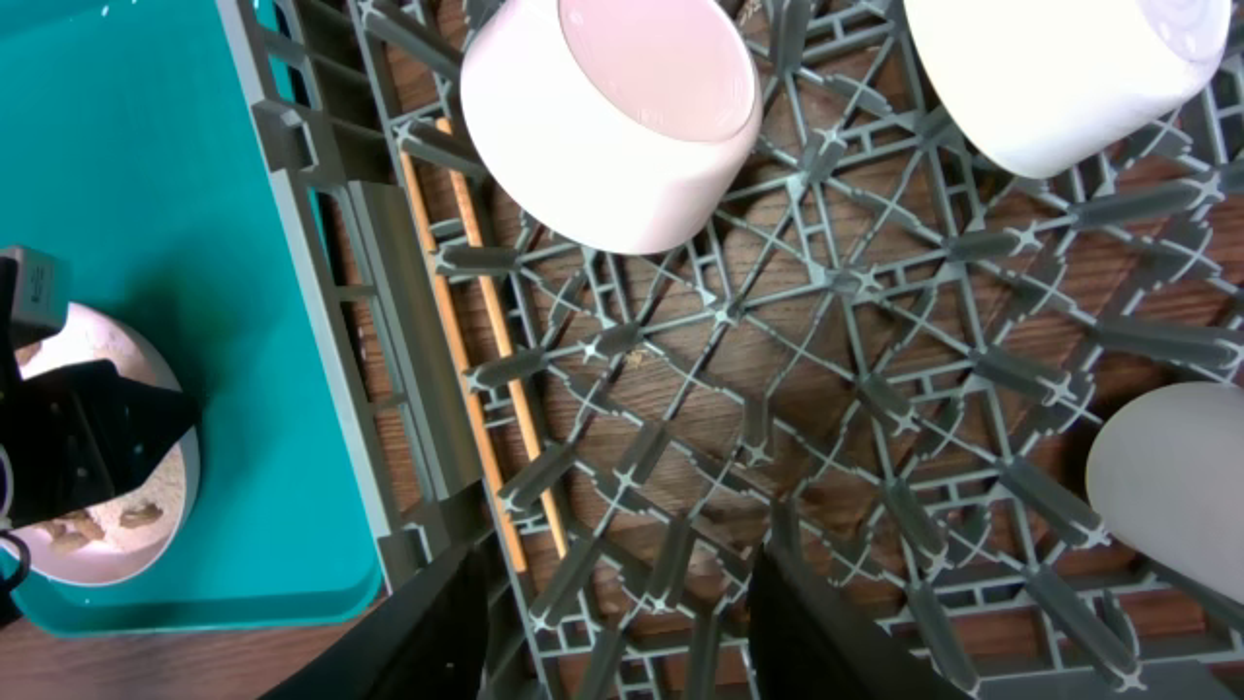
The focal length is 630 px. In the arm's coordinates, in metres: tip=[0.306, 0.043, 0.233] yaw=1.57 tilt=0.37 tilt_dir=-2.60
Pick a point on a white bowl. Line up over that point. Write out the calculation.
White bowl: pixel (611, 86)
Where the gripper would land: (709, 364)
Error right in the picture ≈ -0.027 m
Error up in the picture ≈ 0.107 m
Picture right, in the arm's axes = (cos(yaw), sin(yaw)) = (cos(1.57), sin(1.57)) = (0.001, 1.000)
Picture up, in the arm's axes = (-sin(yaw), cos(yaw)) = (-1.000, 0.001)
Move = error right * picture right + error up * picture up = -0.027 * (0.001, 1.000) + 0.107 * (-1.000, 0.001) = (-0.107, -0.027) m
New position = tip + move = (0.306, 0.043) + (-0.107, -0.027) = (0.199, 0.016) m
Length of the move = sqrt((-0.107)^2 + (-0.027)^2) = 0.110 m
Already lined up (within 0.02 m)? 0.110 >= 0.02, so no
